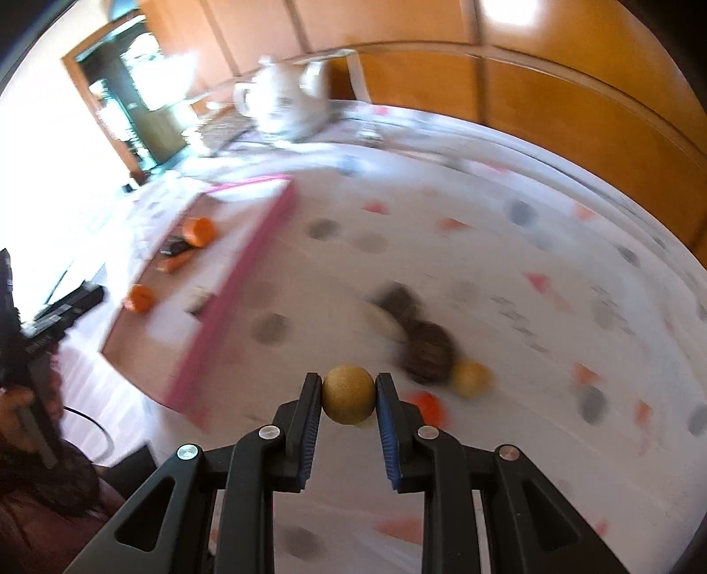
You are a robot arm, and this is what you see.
**How much farther from the viewer is the dark round fruit near 430,351 than the small round tan fruit near 348,394? In centimeters, please.**
About 6.6 centimeters

**What's the additional depth of point 425,275 compared with point 503,394? In centimeters, please.**
About 6.5 centimeters

**So how far away from us is point 369,285 in this picture? In centimeters, please.**
About 23.4 centimeters

**Distance from the small round tan fruit near 348,394 to the dark round fruit near 430,351? In centimeters, please.**
About 8.6 centimeters

**Point 503,394 and point 382,169: distance? In centimeters, please.**
About 28.0 centimeters

**Quick one: depth of point 382,169? In centimeters, please.**
About 30.4 centimeters

